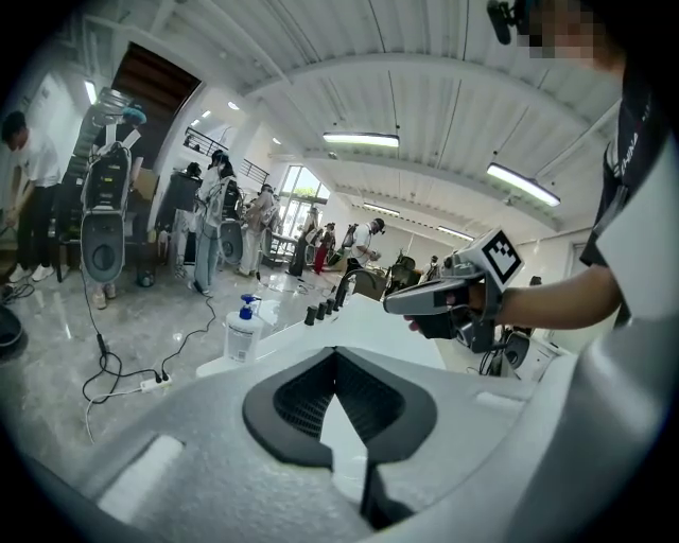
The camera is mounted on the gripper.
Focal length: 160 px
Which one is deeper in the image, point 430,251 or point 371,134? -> point 430,251
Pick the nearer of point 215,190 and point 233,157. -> point 215,190
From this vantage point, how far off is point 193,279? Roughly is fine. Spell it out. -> one hundred sixty-three centimetres
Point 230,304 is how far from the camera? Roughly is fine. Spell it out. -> one hundred fifty-nine centimetres
